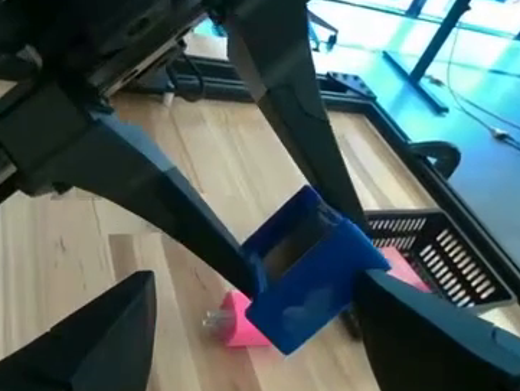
- How far away along the pointing direction is the small blue block seen at (316, 247) from the gripper fingertips?
- Approximately 0.6 centimetres.
- in gripper frame, up/down to the small blue block seen at (316, 247)?
- Estimate: 0.8 centimetres up.
- Relative to my fingertips, how far to the side is the small blue block seen at (316, 247)?
- I'd say 1.2 centimetres to the right.
